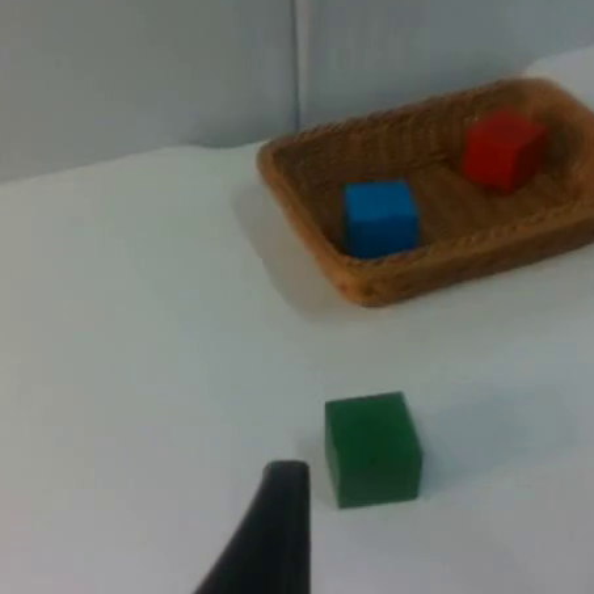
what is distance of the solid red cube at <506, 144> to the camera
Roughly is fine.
0.67 metres
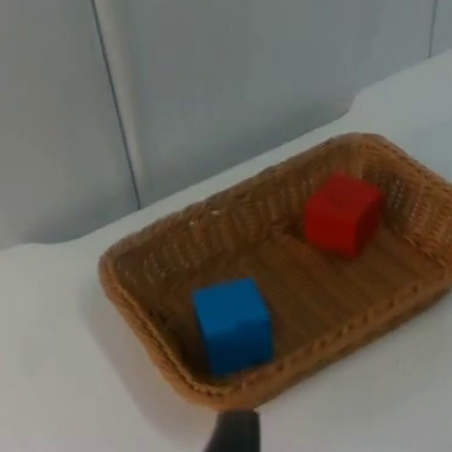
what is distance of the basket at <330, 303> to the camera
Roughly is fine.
0.63 metres
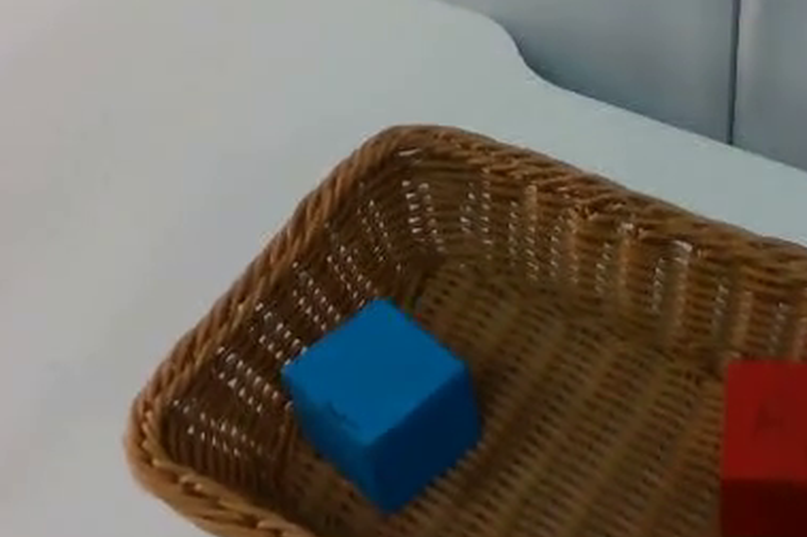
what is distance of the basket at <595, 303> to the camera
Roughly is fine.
0.54 metres
